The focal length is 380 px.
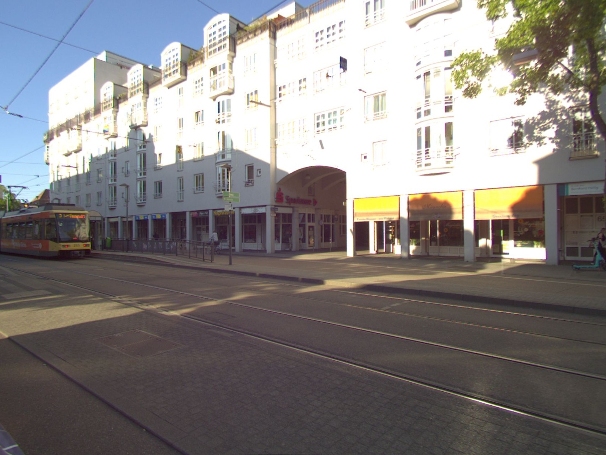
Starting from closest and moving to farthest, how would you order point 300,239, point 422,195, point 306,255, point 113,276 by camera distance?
point 113,276 → point 422,195 → point 306,255 → point 300,239

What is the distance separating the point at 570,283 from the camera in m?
11.8

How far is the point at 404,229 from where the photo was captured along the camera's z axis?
2547 cm

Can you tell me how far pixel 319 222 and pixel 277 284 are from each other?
67.3ft

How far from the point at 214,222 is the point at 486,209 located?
20.7 metres

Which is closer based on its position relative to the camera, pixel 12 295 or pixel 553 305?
pixel 553 305

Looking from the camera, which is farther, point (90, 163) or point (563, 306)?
point (90, 163)

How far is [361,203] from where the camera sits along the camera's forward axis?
22669 millimetres

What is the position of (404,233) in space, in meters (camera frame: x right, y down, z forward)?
(5.51, 0.34, 21.03)

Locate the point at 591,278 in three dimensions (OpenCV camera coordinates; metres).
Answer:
(9.80, 1.69, 13.54)

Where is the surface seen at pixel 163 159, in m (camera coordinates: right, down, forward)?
(-13.52, -6.43, 35.81)

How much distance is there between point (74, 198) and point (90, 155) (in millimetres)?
7266

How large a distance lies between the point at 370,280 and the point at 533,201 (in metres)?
10.5

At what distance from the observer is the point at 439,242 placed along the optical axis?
75.3 feet

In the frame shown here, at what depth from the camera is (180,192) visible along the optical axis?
34.1 metres

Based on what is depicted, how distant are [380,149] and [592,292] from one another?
1411 centimetres

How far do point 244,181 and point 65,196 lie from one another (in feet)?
120

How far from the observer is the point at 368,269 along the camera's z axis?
16.0 metres

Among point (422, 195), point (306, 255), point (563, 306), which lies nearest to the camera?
point (563, 306)

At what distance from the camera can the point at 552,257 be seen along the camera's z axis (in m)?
19.7

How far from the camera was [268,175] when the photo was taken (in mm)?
27325

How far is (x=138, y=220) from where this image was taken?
3894cm

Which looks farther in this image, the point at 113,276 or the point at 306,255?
the point at 306,255
